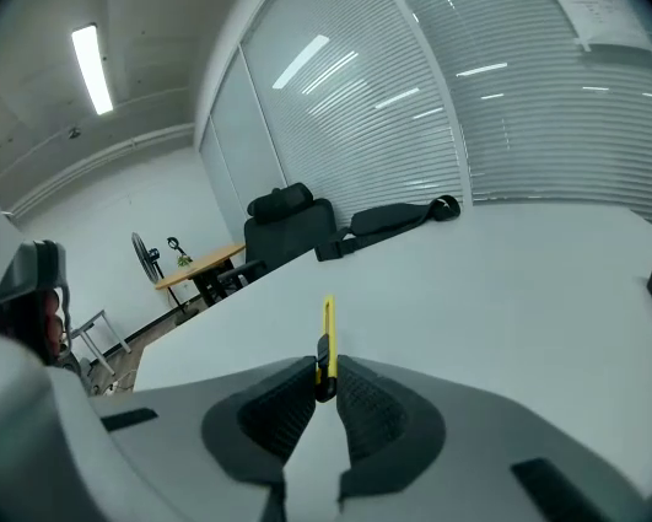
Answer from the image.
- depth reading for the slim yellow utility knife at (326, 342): 122 mm.
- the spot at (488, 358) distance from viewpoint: 119 mm.
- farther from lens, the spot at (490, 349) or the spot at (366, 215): The spot at (366, 215).
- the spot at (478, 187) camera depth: 515 mm.
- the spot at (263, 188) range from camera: 1488 mm.
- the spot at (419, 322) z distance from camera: 194 mm.
